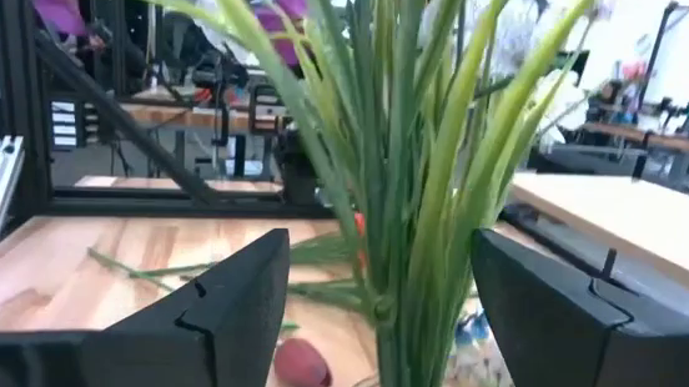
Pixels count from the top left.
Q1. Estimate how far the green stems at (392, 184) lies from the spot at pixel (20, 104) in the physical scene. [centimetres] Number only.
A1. 56.6

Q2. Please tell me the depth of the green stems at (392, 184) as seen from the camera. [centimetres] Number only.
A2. 10.6

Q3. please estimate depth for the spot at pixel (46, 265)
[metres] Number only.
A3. 0.431

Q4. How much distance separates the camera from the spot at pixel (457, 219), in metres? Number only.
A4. 0.108

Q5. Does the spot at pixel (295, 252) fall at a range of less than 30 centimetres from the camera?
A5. No

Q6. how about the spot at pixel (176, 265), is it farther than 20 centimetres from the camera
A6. Yes

